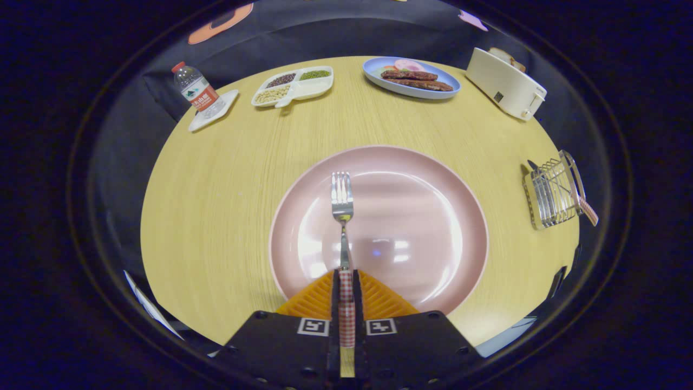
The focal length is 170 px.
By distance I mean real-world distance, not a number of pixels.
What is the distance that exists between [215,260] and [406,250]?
0.733 feet

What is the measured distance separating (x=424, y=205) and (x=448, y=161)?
86 millimetres

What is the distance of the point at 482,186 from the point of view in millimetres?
182

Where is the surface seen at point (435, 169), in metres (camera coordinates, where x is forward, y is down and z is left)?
(0.163, -0.034, -0.086)

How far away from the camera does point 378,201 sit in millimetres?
170

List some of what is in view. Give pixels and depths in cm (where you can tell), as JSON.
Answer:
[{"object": "round wooden table", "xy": [216, 189], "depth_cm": 18.7}, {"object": "checked handle", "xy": [589, 211]}]

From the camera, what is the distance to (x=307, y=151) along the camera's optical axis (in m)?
0.203

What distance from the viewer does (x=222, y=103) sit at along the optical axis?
248mm

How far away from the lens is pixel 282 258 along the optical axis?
0.135 m

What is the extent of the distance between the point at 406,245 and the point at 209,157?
322mm

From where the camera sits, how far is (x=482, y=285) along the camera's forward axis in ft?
0.444

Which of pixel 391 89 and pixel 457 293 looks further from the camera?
pixel 391 89

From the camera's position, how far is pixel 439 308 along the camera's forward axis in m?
0.119

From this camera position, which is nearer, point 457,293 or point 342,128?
point 457,293

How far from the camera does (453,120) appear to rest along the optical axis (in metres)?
0.226

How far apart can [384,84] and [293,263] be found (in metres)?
0.318

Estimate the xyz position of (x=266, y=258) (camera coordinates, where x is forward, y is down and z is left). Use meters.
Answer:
(0.156, 0.071, 0.089)

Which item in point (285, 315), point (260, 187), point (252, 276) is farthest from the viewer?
point (260, 187)
